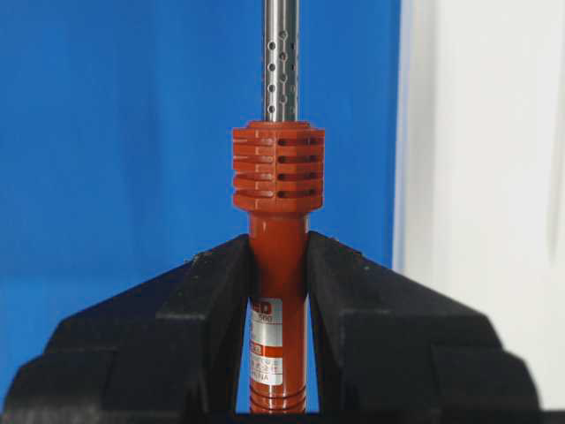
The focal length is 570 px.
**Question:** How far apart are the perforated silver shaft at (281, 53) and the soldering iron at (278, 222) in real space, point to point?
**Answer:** 4.4 cm

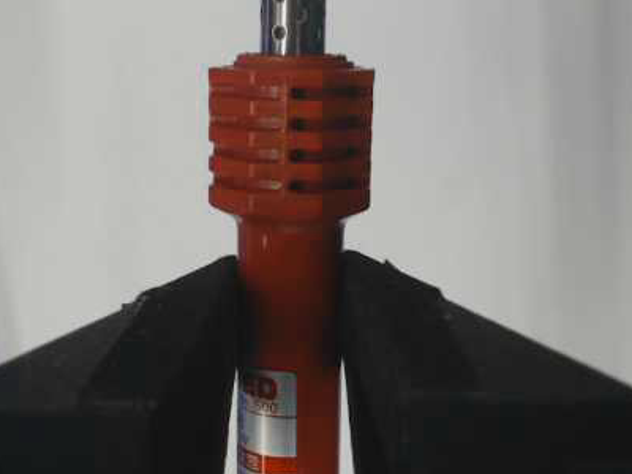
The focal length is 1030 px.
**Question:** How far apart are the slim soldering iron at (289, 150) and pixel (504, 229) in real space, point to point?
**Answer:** 18.9 cm

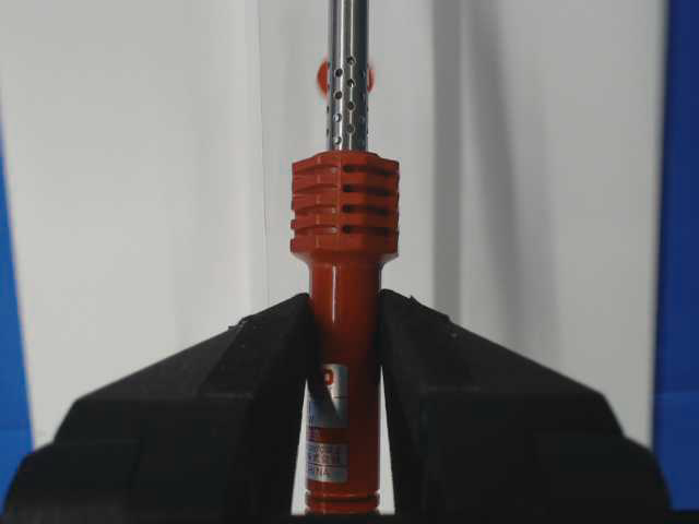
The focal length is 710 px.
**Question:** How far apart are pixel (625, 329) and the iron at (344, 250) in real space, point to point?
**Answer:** 15.5 cm

